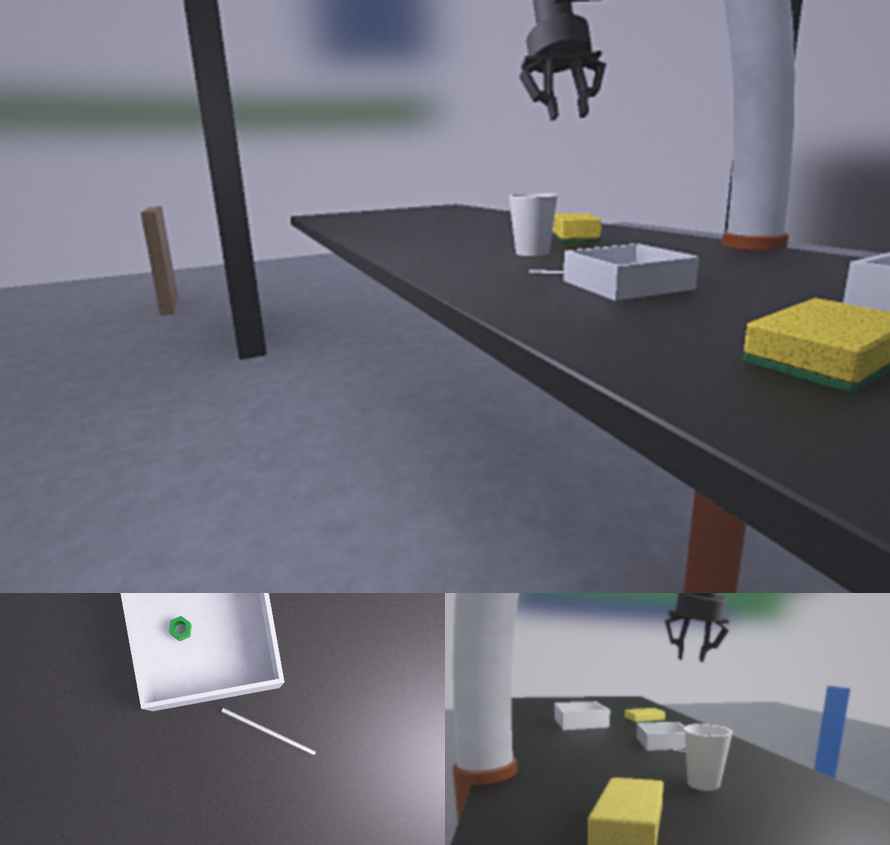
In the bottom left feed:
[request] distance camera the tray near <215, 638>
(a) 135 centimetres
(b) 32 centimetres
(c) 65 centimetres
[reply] b
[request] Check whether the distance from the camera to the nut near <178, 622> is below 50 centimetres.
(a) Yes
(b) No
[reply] a
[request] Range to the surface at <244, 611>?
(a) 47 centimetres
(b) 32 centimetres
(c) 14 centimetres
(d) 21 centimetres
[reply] b
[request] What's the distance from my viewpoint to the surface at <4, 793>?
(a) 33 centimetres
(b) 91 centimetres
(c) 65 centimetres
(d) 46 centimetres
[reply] a
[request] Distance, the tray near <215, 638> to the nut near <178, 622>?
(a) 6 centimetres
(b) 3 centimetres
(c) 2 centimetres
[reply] b
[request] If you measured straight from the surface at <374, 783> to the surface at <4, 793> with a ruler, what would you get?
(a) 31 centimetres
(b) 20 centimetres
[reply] a
